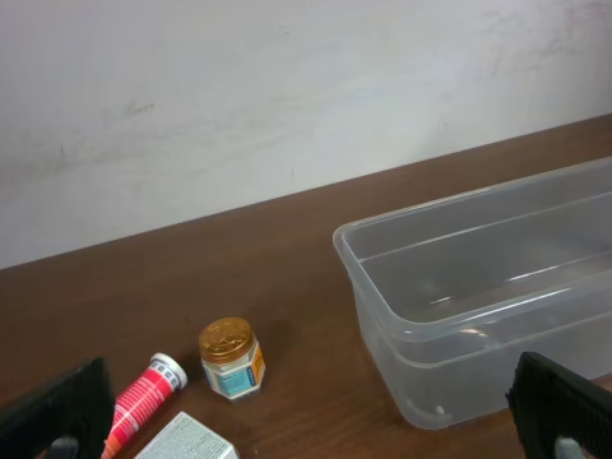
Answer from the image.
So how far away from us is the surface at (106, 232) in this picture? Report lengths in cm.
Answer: Seen from the camera, the surface at (106, 232) lies at a depth of 60.3 cm.
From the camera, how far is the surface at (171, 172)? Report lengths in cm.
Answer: In this image, the depth of the surface at (171, 172) is roughly 59.2 cm.
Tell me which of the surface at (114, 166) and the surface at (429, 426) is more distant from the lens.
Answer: From the camera's viewpoint, the farther of the surface at (114, 166) and the surface at (429, 426) is the surface at (114, 166).
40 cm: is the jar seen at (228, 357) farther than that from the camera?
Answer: No.
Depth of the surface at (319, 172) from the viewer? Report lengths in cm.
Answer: The distance from the camera to the surface at (319, 172) comes out to 65.0 cm.
